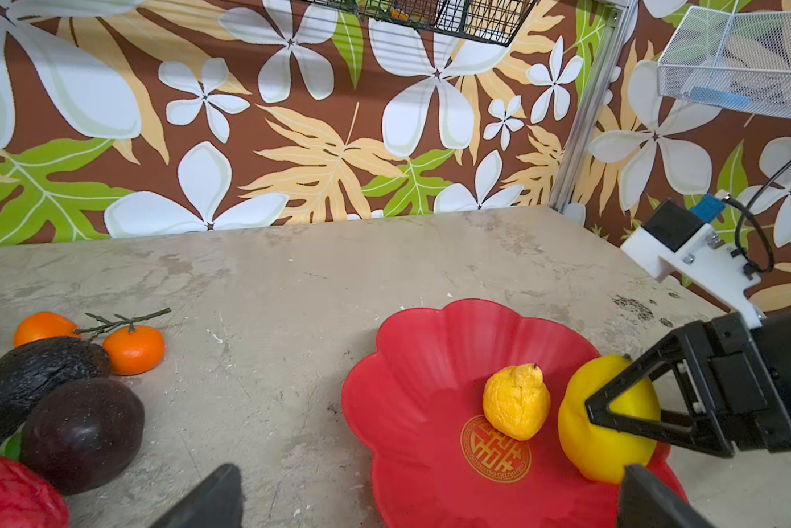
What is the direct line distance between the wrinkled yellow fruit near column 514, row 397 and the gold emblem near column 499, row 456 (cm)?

4.7

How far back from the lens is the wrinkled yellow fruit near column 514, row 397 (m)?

0.314

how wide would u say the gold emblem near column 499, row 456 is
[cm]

3.9

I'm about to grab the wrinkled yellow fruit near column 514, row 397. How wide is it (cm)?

5.6

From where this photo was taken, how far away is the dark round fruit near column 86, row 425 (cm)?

22.4

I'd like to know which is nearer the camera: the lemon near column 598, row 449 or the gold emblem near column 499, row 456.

lemon

